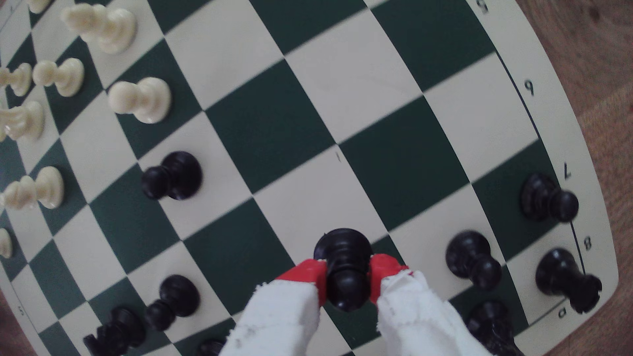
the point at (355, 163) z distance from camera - 5.8 inches
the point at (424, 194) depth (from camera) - 5.8 inches
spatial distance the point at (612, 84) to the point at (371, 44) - 4.6 inches
